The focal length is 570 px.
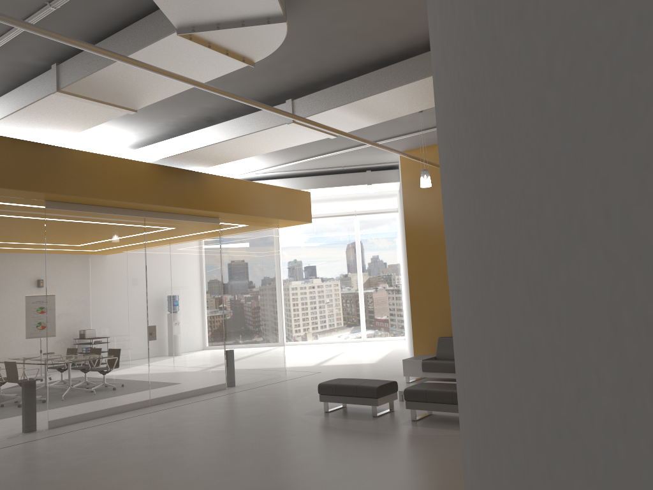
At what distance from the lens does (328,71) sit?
724 centimetres

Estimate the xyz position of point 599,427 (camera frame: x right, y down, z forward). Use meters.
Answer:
(0.47, 0.32, 0.98)

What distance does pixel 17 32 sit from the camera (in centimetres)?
568

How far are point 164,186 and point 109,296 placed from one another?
2006mm

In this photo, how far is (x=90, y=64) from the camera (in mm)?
5948

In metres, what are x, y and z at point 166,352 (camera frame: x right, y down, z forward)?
(-2.77, 1.85, 9.75)

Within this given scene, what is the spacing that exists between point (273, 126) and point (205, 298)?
4089 mm

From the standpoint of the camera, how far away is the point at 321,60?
688cm

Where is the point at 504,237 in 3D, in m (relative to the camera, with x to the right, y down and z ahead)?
(0.53, -0.02, 1.67)

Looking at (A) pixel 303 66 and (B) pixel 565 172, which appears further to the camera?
(A) pixel 303 66

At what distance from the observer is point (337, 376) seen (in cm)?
1152

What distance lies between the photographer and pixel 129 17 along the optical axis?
18.4 ft

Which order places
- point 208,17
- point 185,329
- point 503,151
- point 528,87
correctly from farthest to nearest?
point 185,329
point 208,17
point 503,151
point 528,87

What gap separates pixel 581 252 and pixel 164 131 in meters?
9.06

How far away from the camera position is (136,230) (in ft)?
31.2

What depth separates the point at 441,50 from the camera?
2.94 m

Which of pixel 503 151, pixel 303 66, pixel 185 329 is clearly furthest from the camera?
pixel 185 329

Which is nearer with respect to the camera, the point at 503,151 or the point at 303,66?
the point at 503,151

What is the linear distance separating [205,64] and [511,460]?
16.8ft

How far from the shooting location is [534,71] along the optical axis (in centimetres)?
123

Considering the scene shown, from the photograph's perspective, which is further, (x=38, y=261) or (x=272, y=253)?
(x=272, y=253)

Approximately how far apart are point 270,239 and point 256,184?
4.72 feet

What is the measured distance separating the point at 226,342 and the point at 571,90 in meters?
10.4
